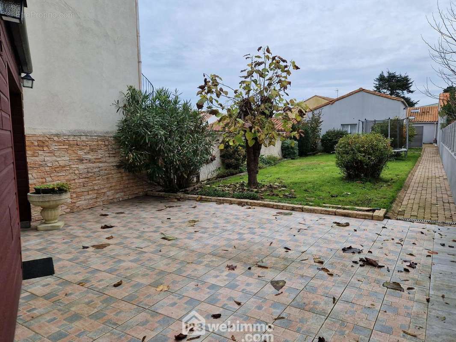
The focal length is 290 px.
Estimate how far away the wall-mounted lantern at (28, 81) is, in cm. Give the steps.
Edges: (27, 73), (27, 88)
True size ≈ 30.2 cm
Apparent size = 88 - 73 = 15 px
Distance from the camera = focal length × true size / apparent size = 290 × 30.2 / 15 = 583.9 cm
